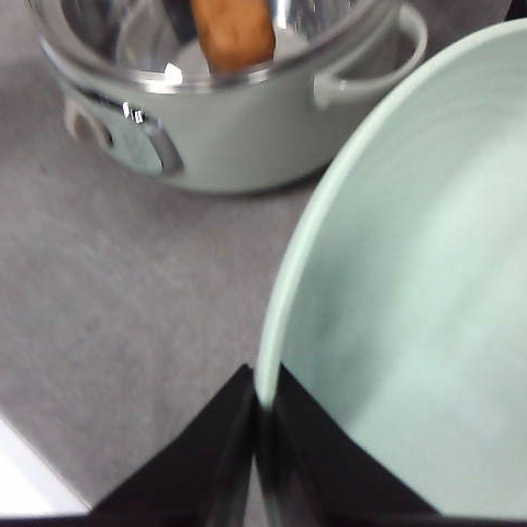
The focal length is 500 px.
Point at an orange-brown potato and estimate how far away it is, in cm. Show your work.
Location: (235, 27)
Edge pixels: (198, 38), (270, 23)
Apparent size = √((270 - 198)² + (38 - 23)²) = 74 px
Actual size ≈ 5.1 cm
Depth = focal length · actual size / apparent size = 500 · 5.1 / 74 = 34.5 cm
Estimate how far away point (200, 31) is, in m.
0.35
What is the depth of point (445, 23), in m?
0.43
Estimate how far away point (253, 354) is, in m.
0.34
